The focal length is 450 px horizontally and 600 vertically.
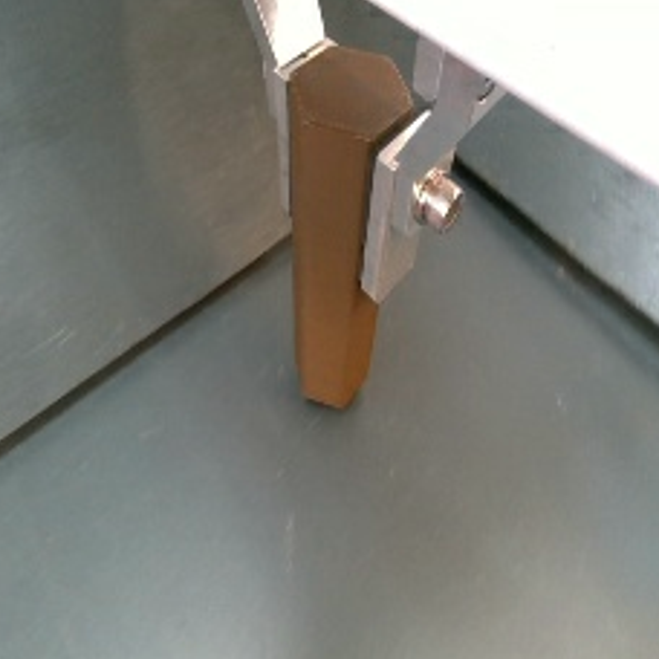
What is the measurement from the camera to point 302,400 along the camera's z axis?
19.7 centimetres

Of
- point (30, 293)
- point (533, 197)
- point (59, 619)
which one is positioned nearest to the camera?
point (59, 619)

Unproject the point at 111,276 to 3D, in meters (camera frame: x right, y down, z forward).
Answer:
(-0.093, -0.017, 0.188)

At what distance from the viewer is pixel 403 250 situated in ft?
0.43

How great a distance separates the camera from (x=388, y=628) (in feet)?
0.52

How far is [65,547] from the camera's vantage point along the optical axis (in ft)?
0.54

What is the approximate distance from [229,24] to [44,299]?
123 mm

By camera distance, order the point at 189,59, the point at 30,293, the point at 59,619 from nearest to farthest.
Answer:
the point at 59,619 < the point at 30,293 < the point at 189,59

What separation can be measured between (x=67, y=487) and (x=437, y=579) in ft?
0.47

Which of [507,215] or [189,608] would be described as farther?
[507,215]

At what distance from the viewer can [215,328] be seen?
21.2cm

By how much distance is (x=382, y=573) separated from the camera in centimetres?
16.6

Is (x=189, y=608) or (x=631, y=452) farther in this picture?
(x=631, y=452)

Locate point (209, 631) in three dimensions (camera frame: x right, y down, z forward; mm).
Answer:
(-41, 78, 154)

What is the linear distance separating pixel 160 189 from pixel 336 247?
0.325 feet

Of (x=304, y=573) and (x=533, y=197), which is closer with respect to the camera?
(x=304, y=573)

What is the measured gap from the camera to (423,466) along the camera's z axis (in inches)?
7.30

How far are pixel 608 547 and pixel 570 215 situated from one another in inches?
4.77

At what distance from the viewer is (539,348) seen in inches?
8.48

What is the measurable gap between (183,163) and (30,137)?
59 mm

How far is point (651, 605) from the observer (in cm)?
16.6

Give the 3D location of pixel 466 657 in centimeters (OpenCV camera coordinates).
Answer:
(4.6, 8.3, 15.5)

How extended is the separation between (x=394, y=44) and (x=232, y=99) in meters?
0.10
